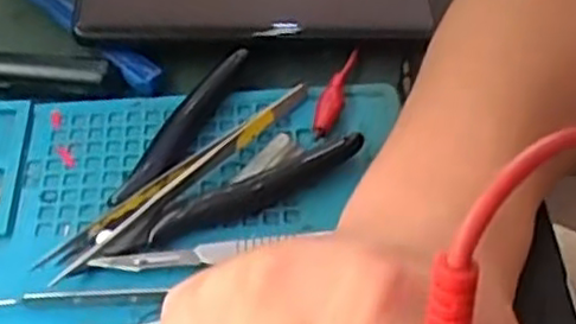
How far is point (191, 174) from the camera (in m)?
0.31
